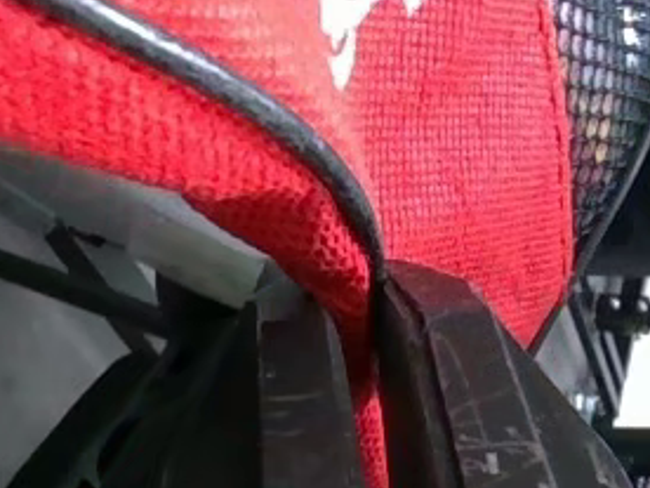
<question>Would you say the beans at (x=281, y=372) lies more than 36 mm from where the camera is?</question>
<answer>I'd need a view that shows the beans, and this one doesn't.</answer>
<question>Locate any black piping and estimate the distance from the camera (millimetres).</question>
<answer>(x=304, y=154), 74 mm</answer>
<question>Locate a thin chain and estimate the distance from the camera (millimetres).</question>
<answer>I can't answer that: there isn't a thin chain in the photo.</answer>
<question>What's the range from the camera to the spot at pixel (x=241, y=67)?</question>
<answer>68 mm.</answer>
